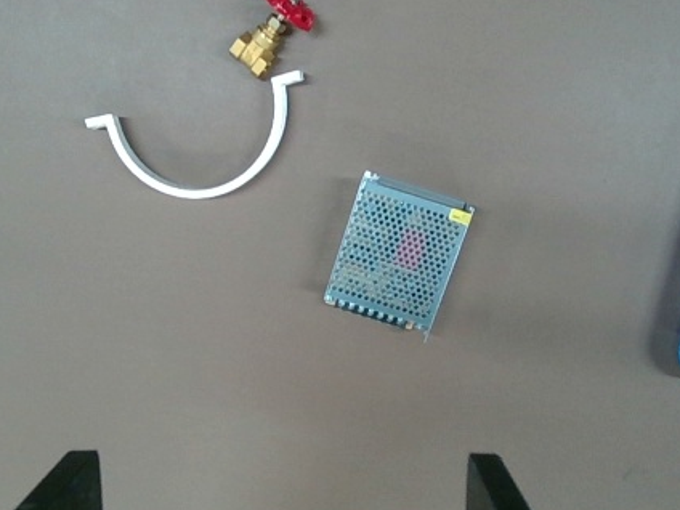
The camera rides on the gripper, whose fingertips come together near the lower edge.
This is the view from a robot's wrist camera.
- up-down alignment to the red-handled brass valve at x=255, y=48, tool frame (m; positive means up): 0.203
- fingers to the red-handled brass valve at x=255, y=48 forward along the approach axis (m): 0.387
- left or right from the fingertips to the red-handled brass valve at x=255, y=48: left
